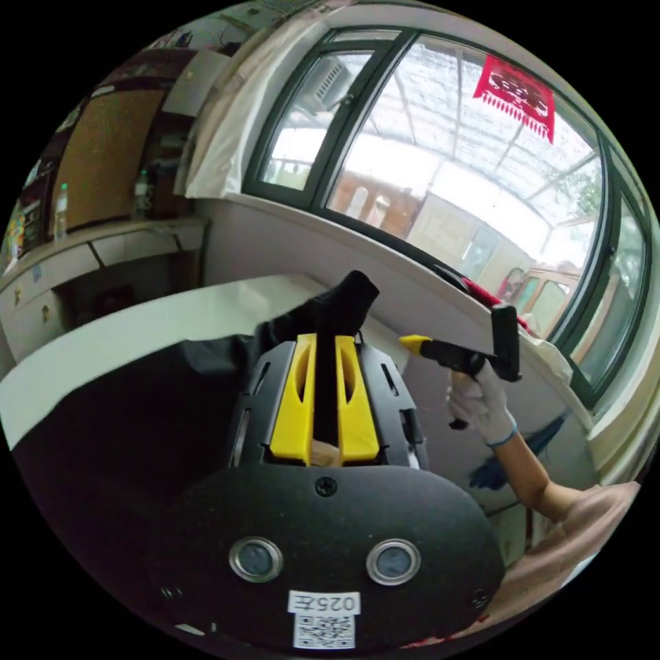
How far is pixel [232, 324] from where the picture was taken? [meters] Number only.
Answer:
0.313
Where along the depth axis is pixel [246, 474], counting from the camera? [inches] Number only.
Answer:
1.9
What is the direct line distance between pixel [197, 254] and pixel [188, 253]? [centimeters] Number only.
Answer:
6.6
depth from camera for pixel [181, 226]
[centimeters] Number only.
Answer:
78.0
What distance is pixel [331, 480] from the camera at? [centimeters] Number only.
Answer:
5.0
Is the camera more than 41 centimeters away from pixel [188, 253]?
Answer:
Yes.
